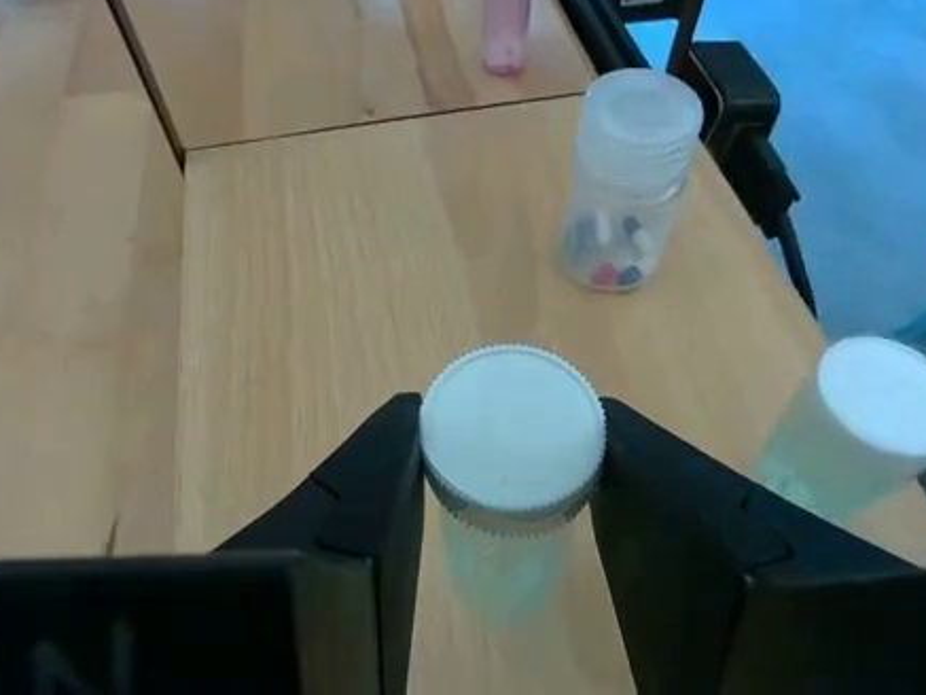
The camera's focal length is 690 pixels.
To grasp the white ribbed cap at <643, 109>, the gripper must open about 3 centimeters.
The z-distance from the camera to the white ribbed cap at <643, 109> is 18 centimeters.
